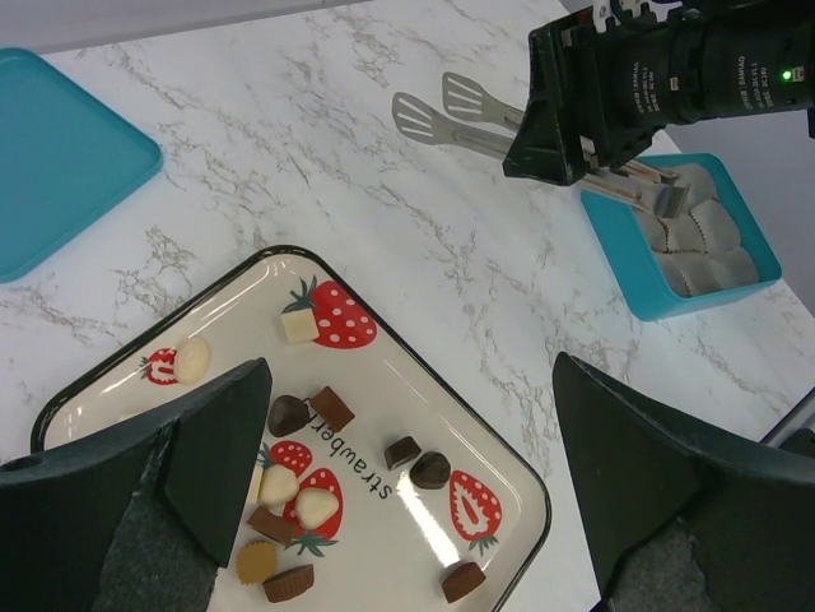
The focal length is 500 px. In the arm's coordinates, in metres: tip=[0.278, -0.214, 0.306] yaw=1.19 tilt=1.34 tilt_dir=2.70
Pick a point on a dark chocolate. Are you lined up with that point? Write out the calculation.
Dark chocolate: at (287, 417)
Going straight down, the gripper lands at: (321, 484)
Gap right in the picture ≈ -0.033 m
Gap up in the picture ≈ 0.046 m
Picture right, in the arm's axes = (cos(yaw), sin(yaw)) = (cos(1.19), sin(1.19)) = (0.372, 0.928)
Picture up, in the arm's axes = (-sin(yaw), cos(yaw)) = (-0.928, 0.372)
Move = gap right * picture right + gap up * picture up = -0.033 * (0.372, 0.928) + 0.046 * (-0.928, 0.372) = (-0.055, -0.014) m
Goal = tip + move = (0.278, -0.214) + (-0.055, -0.014) = (0.223, -0.228) m
Distance to move = sqrt((-0.055)^2 + (-0.014)^2) = 0.057 m
Lined up (within 0.02 m)? 0.057 >= 0.02, so no
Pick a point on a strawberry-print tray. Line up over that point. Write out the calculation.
Strawberry-print tray: at (383, 553)
Going straight down, the gripper lands at: (321, 484)
Gap right in the picture ≈ 0.054 m
Gap up in the picture ≈ -0.051 m
Picture right, in the arm's axes = (cos(yaw), sin(yaw)) = (cos(1.19), sin(1.19)) = (0.372, 0.928)
Picture up, in the arm's axes = (-sin(yaw), cos(yaw)) = (-0.928, 0.372)
Move = gap right * picture right + gap up * picture up = 0.054 * (0.372, 0.928) + (-0.051) * (-0.928, 0.372) = (0.067, 0.031) m
Goal = tip + move = (0.278, -0.214) + (0.067, 0.031) = (0.345, -0.183) m
Distance to move = sqrt(0.067^2 + 0.031^2) = 0.074 m
Already lined up (within 0.02 m)? 0.074 >= 0.02, so no
